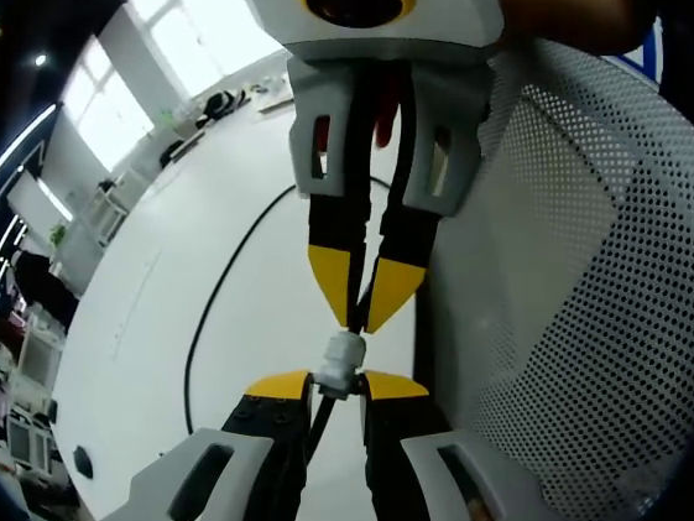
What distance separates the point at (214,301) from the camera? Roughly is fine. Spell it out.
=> Three hundred forty-five millimetres
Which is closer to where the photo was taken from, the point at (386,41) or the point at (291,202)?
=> The point at (386,41)
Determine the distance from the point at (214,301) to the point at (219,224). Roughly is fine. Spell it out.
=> One hundred eighty-five millimetres
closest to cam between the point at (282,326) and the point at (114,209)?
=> The point at (282,326)
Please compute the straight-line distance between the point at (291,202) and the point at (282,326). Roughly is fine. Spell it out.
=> Two hundred eighteen millimetres
